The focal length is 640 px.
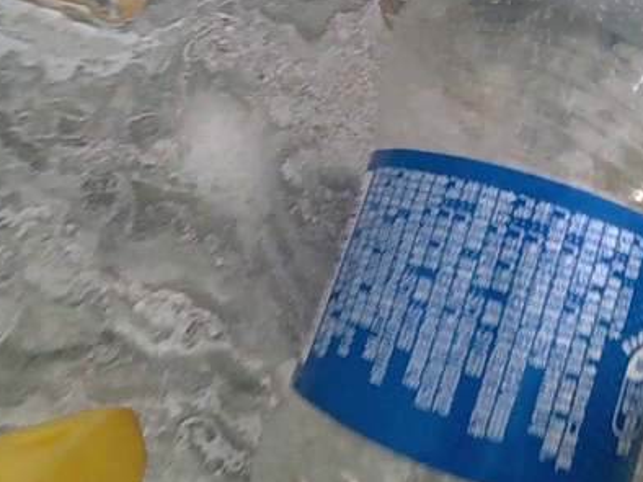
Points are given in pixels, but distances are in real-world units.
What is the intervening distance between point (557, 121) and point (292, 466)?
64 millimetres

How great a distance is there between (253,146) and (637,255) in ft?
0.239

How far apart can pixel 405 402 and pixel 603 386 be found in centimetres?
2.7

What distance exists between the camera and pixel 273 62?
0.412ft

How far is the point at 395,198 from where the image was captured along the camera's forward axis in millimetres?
96

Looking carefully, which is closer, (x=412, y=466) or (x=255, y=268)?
(x=412, y=466)

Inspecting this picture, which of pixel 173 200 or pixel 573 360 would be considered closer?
pixel 573 360

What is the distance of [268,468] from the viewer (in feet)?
0.344

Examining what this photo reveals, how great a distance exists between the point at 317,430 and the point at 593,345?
0.136 feet

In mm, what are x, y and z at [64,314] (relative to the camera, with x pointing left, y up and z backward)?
(43, -12, -116)

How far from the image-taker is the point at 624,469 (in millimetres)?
88

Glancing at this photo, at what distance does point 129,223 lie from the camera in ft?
0.388

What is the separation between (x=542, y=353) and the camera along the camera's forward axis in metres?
0.083

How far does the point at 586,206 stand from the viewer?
83 mm

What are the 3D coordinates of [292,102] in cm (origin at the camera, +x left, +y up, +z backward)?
(0.5, 2.8, -12.7)

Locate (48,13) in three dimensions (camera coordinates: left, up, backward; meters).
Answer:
(0.046, 0.038, -0.112)

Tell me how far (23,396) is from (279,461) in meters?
0.045

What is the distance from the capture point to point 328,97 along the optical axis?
0.426 ft

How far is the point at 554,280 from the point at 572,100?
0.083ft

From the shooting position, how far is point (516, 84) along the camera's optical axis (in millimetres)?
88
